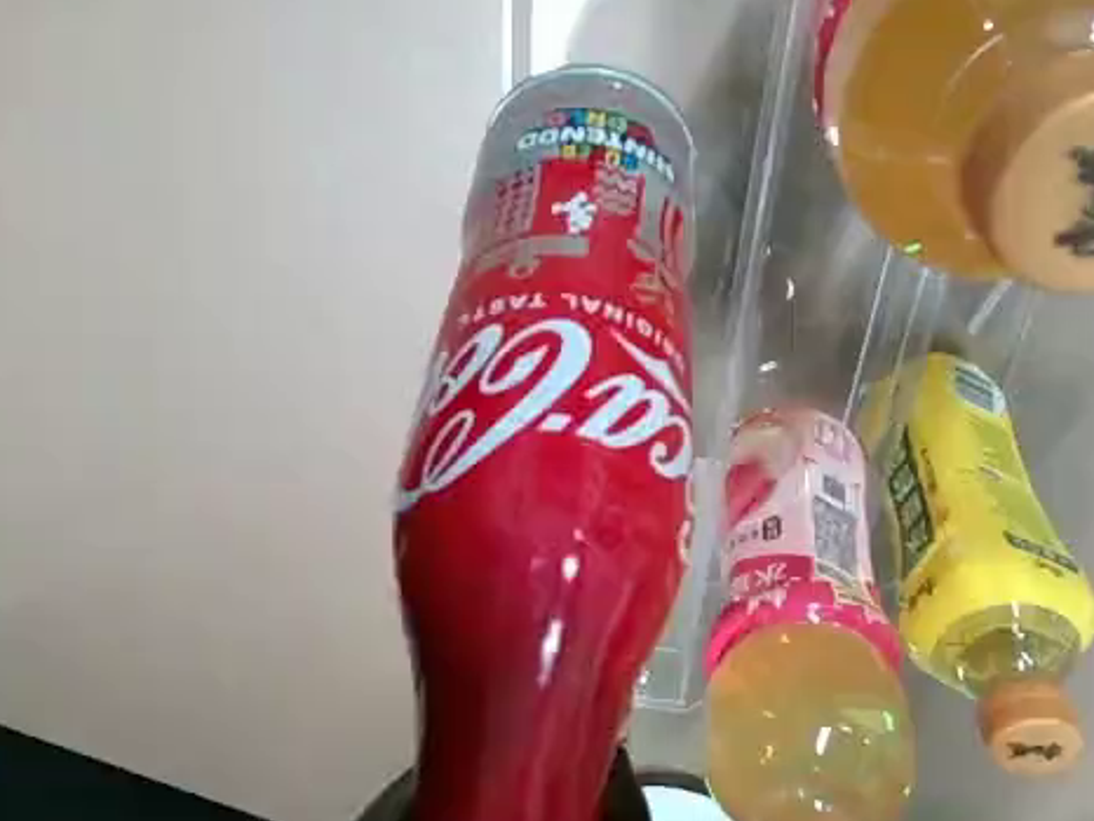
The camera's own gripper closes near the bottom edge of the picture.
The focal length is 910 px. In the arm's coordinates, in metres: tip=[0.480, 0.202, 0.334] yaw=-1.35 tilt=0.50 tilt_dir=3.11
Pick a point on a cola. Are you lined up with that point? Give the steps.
Cola: pixel (543, 557)
Going straight down, the gripper lands at: (665, 195)
Offset right in the image ≈ 0.003 m
Offset up in the image ≈ 0.046 m (measured parallel to the ground, though from here the point appears below the landing spot)
Image right, in the arm's axes = (cos(yaw), sin(yaw)) = (cos(-1.35), sin(-1.35)) = (0.219, -0.976)
Image up, in the arm's axes = (-sin(yaw), cos(yaw)) = (0.976, 0.219)
Move = offset right × image right + offset up × image up = 0.003 × (0.219, -0.976) + 0.046 × (0.976, 0.219) = (0.046, 0.007) m
Target = tip + move = (0.480, 0.202) + (0.046, 0.007) = (0.526, 0.209) m
Distance to move = √(0.046² + 0.007²) = 0.047 m
Lined up (within 0.02 m)? 0.047 ≥ 0.02, so no
